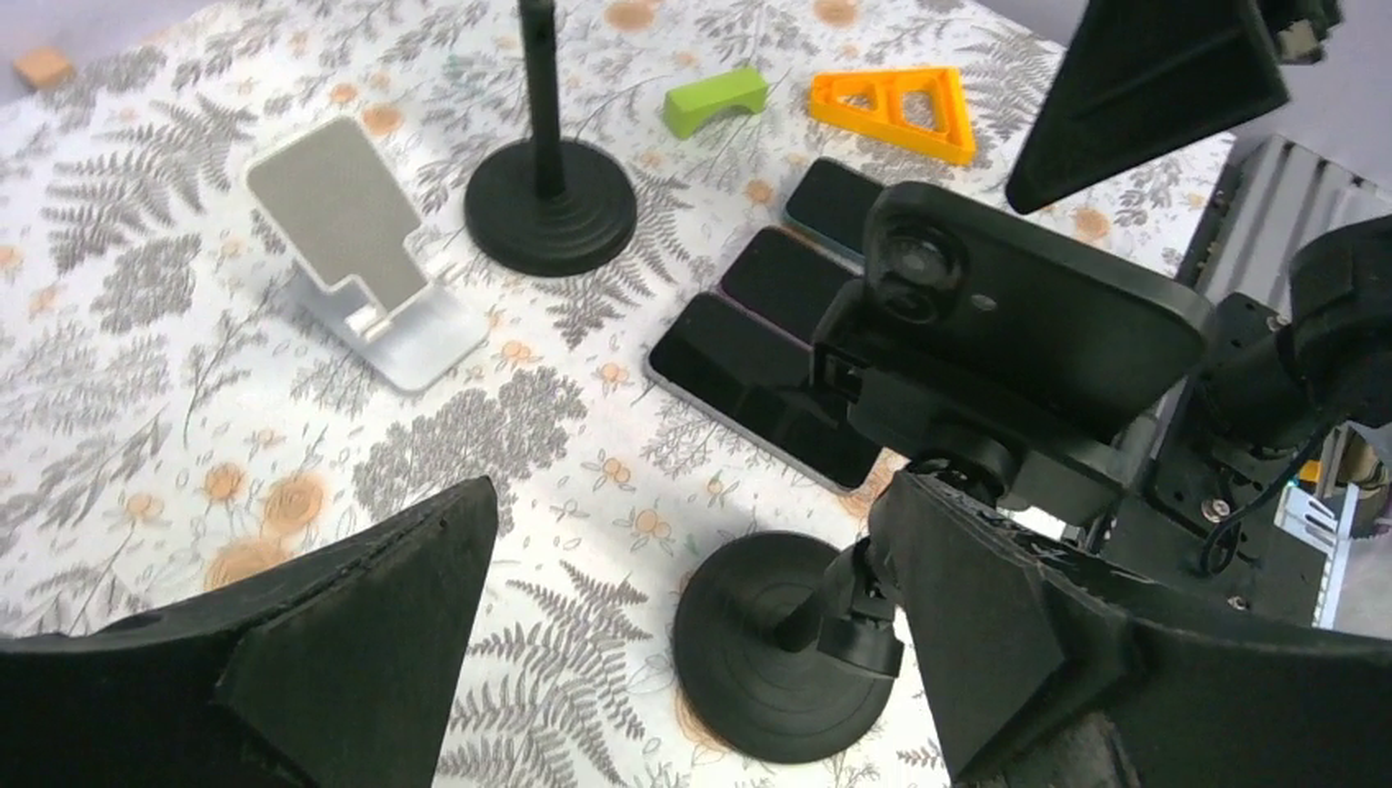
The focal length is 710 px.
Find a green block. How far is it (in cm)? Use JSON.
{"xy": [737, 89], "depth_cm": 51.7}
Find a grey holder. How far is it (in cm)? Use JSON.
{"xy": [340, 212], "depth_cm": 34.5}
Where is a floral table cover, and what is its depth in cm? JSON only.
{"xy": [210, 442], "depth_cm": 37.3}
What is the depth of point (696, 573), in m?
0.363
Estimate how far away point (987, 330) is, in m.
0.164
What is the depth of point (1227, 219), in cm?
57.6
